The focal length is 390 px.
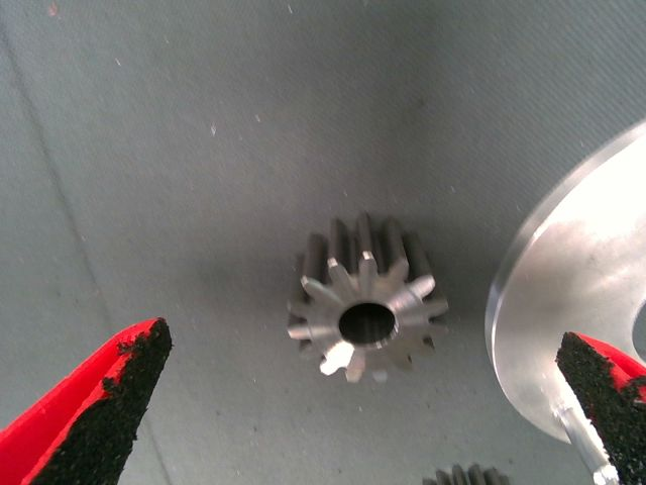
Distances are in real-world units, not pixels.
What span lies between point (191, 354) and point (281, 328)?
0.116 ft

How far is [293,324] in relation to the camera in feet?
0.36

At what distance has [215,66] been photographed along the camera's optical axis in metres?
0.10

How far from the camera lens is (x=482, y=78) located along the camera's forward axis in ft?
0.31

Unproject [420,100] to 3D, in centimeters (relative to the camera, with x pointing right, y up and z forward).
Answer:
(2.3, 3.7, 9.8)

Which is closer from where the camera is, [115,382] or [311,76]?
[115,382]

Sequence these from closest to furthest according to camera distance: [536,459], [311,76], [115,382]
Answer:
[115,382] → [311,76] → [536,459]

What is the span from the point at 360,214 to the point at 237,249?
3.9 cm

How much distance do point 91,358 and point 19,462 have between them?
0.02 m

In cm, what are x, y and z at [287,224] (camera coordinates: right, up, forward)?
(-1.2, 0.6, 11.5)

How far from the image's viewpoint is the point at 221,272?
4.85 inches

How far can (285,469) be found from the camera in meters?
0.17

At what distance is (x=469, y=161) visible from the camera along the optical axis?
0.346 feet

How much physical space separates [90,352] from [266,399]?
0.218 feet

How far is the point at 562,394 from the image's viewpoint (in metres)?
0.14

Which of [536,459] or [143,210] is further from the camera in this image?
[536,459]

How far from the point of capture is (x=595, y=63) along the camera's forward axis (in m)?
0.09
